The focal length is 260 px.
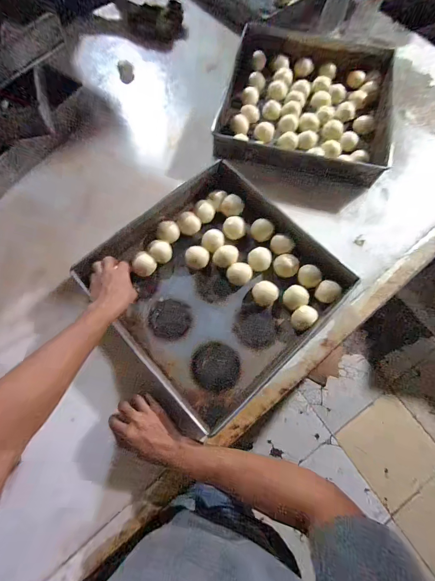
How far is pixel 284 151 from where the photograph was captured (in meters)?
0.676

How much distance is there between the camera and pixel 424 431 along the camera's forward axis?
1.299 meters

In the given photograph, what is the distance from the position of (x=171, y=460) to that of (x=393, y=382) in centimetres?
139.9

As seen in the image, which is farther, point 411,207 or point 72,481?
point 411,207

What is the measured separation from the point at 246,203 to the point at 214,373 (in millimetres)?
381

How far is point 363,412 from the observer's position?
1318mm

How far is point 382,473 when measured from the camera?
1233 mm

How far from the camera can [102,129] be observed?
0.697 metres

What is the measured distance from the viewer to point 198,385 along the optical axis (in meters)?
0.494

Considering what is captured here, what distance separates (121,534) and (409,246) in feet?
2.631

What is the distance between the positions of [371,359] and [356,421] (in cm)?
32.8

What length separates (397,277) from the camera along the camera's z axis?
23.59 inches

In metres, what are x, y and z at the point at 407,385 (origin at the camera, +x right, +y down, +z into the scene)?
(0.987, 0.493, 1.372)

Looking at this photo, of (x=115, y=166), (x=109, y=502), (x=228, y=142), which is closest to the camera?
(x=109, y=502)

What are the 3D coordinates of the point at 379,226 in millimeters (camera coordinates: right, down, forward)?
(384, -150, 633)

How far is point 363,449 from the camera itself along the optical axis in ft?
4.167

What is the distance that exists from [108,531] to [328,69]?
1.169 m

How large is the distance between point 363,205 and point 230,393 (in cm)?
54.2

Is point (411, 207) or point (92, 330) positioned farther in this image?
point (411, 207)

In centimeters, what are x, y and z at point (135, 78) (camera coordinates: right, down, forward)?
(-23.6, -60.7, 75.6)

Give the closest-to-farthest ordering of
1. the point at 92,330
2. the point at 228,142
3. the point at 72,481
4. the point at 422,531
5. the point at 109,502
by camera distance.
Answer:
1. the point at 92,330
2. the point at 109,502
3. the point at 72,481
4. the point at 228,142
5. the point at 422,531

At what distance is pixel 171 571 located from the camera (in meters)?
0.315
